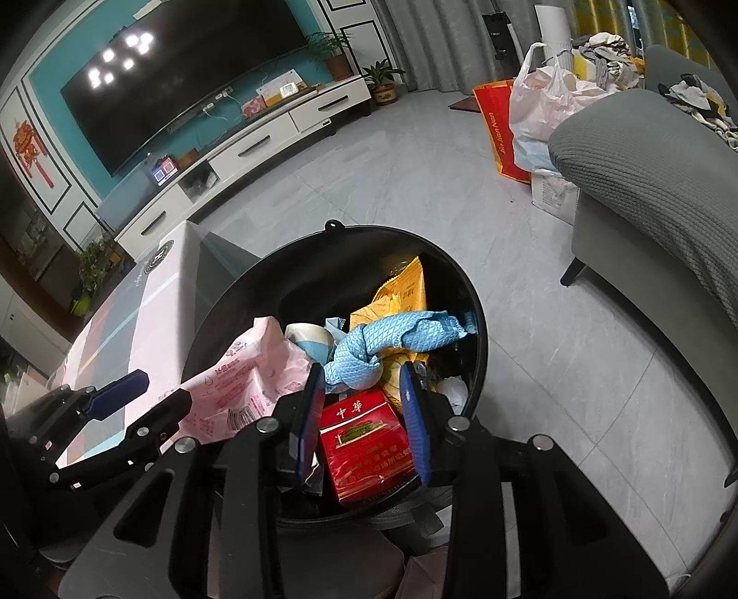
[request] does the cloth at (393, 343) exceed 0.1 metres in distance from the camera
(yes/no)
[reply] yes
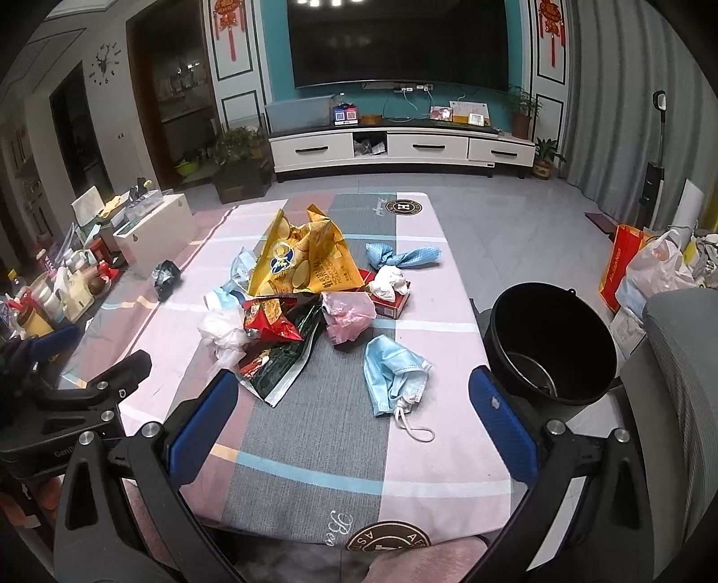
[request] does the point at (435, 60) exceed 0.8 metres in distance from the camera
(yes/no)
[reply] yes
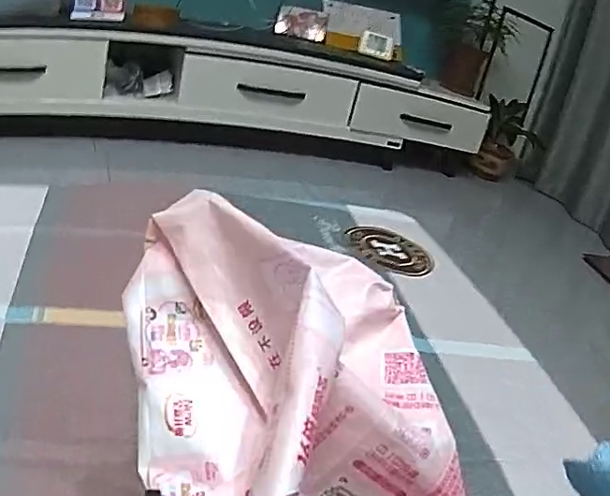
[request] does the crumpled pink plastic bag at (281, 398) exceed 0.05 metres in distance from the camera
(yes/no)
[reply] yes
